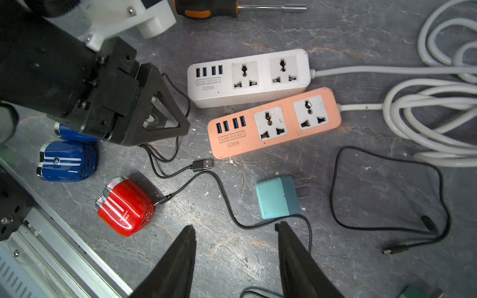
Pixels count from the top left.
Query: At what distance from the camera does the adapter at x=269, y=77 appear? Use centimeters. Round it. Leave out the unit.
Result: 21
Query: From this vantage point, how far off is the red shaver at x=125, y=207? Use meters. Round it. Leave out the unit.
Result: 0.21
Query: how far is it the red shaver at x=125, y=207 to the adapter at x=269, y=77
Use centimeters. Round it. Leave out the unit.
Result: 24
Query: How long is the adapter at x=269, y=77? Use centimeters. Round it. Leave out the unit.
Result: 16
